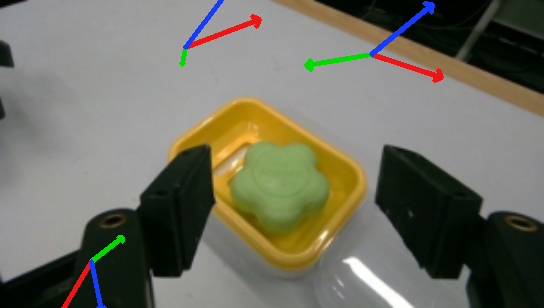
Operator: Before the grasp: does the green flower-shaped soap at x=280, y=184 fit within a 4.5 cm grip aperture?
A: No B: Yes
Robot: A
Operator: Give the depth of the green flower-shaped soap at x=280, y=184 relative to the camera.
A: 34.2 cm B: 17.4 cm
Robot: B
